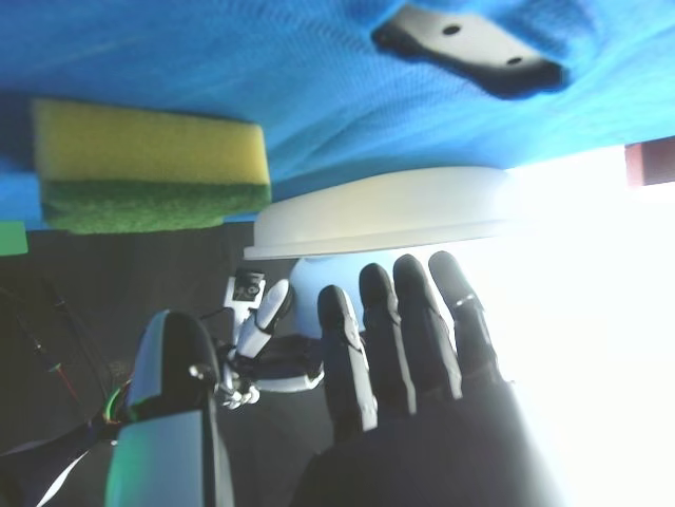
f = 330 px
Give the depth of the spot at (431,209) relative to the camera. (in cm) 19.1 centimetres.
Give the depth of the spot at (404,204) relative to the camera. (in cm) 19.5 centimetres.
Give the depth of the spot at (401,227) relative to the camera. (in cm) 19.4 centimetres.
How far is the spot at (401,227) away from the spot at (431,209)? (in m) 0.020 metres.
